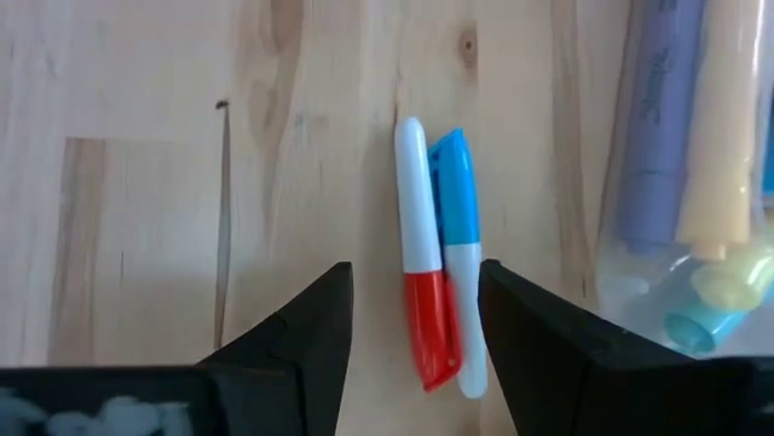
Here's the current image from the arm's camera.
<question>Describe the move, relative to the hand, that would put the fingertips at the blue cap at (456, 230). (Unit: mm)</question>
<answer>12mm to the right / 7mm up / 23mm forward.</answer>
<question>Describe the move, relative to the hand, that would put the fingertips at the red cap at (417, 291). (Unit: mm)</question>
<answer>0mm to the left / 10mm down / 14mm forward.</answer>
